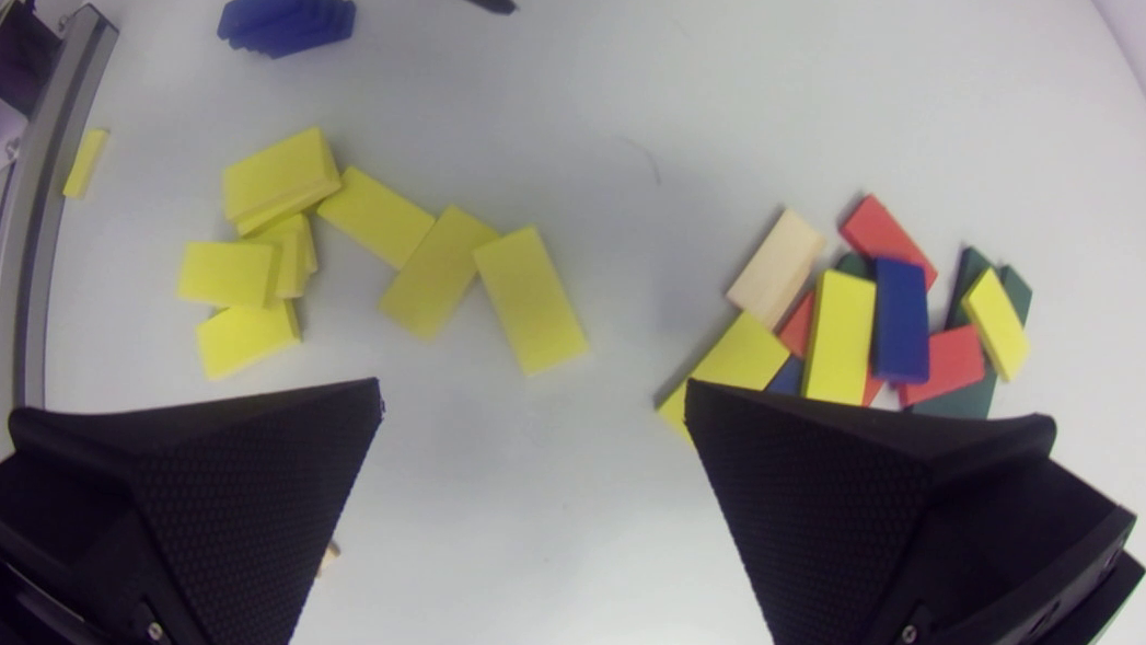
Query: Approaching the blue brick at x=900, y=320 to sweep it over to the lone yellow brick at x=528, y=300: come at it from the left or right, in camera terms?
Result: right
Query: Sorting the lone yellow brick at x=528, y=300 and the beige brick at x=777, y=268 by pixel x in descending order, which comes first, the lone yellow brick at x=528, y=300 or the beige brick at x=777, y=268?
Result: the beige brick
Query: Is it true that the blue brick at x=900, y=320 is anywhere but the right half of the image?
Result: no
